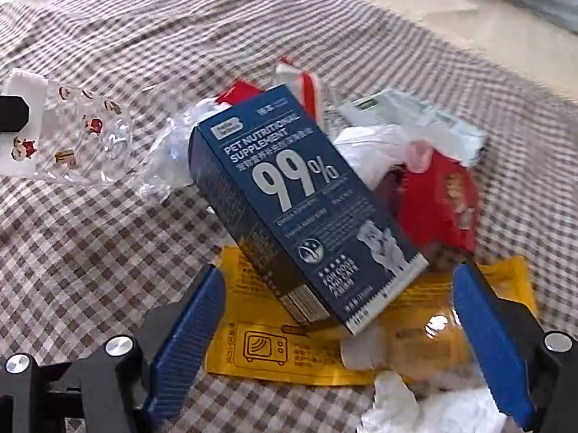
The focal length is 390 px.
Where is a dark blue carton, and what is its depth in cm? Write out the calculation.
Location: (300, 215)
Edges: (221, 110), (379, 312)
Apparent size = sqrt((379 - 221)^2 + (312 - 110)^2) = 256 px
Physical size ≈ 13.1 cm
Depth = focal length * physical size / apparent size = 390 * 13.1 / 256 = 20.0 cm
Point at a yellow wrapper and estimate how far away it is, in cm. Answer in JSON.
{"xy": [269, 340], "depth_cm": 21.2}
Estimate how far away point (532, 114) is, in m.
0.475
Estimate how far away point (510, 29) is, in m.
0.763
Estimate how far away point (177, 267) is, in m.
0.229
